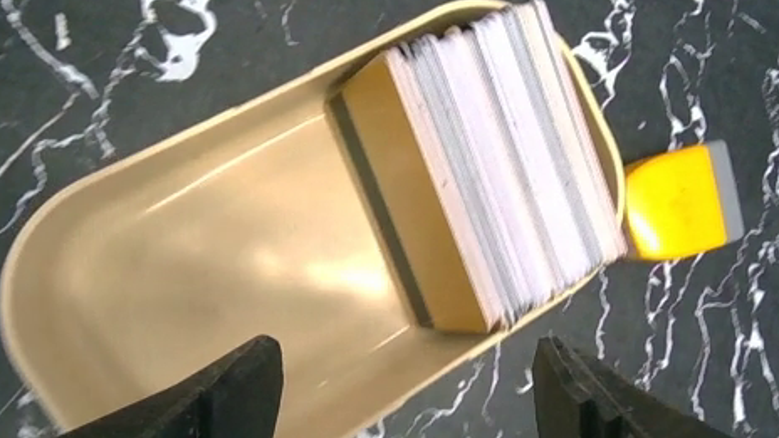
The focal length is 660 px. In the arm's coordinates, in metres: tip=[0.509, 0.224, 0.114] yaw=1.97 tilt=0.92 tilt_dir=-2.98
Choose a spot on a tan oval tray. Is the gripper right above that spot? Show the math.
Tan oval tray: pixel (224, 237)
Going straight down, the gripper lands at: (337, 322)
Gap right in the picture ≈ -0.039 m
Gap up in the picture ≈ 0.029 m
Picture right, in the arm's axes = (cos(yaw), sin(yaw)) = (cos(1.97), sin(1.97)) = (-0.389, 0.921)
Picture up, in the arm's axes = (-sin(yaw), cos(yaw)) = (-0.921, -0.389)
Move = gap right × picture right + gap up × picture up = -0.039 × (-0.389, 0.921) + 0.029 × (-0.921, -0.389) = (-0.012, -0.047) m
New position = tip + move = (0.509, 0.224) + (-0.012, -0.047) = (0.497, 0.177) m
Distance to move = √((-0.012)² + (-0.047)²) = 0.049 m
Lined up (within 0.02 m)? 0.049 ≥ 0.02, so no
